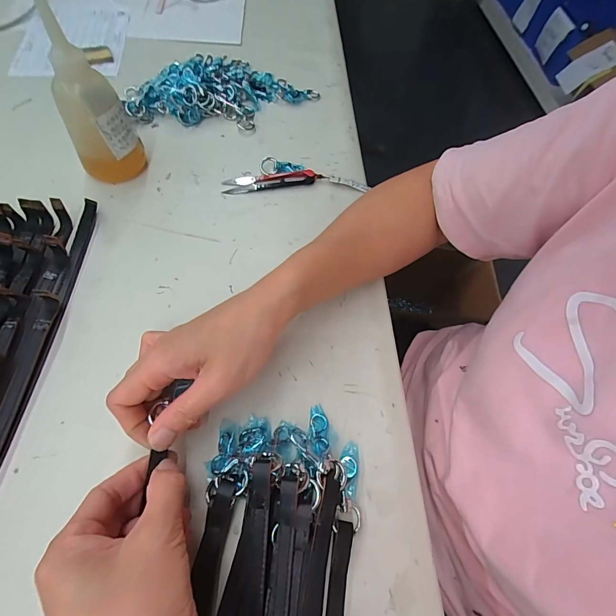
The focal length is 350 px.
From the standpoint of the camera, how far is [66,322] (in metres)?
0.310

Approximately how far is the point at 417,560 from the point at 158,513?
0.172 metres

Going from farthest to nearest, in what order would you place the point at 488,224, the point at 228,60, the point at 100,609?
the point at 228,60
the point at 488,224
the point at 100,609

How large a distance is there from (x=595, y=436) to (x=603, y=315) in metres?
0.072

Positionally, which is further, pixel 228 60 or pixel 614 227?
pixel 228 60

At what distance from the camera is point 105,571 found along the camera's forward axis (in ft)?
0.541

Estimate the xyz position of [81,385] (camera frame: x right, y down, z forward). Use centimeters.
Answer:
(-18.1, 6.2, 28.3)

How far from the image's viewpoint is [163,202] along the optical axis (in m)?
0.388

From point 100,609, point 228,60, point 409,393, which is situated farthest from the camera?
point 228,60

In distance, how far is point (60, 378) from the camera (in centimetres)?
28.4

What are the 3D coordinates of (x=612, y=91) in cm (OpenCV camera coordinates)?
(18.8, -13.4, 21.8)

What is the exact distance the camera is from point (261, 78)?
0.495 metres

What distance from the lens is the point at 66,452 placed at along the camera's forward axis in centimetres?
26.1

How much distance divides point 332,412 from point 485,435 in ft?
0.395

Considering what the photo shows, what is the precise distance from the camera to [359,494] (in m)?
0.256

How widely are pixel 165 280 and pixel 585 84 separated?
7.142ft

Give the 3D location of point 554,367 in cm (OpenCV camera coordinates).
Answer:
(16.1, 3.9, 23.2)

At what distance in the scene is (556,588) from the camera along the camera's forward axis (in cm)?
20.2

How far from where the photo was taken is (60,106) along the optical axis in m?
0.339

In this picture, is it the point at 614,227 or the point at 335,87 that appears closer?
the point at 614,227

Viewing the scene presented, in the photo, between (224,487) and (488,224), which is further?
(488,224)

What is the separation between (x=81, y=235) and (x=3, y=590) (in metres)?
0.286

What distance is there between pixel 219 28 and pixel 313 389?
629 millimetres
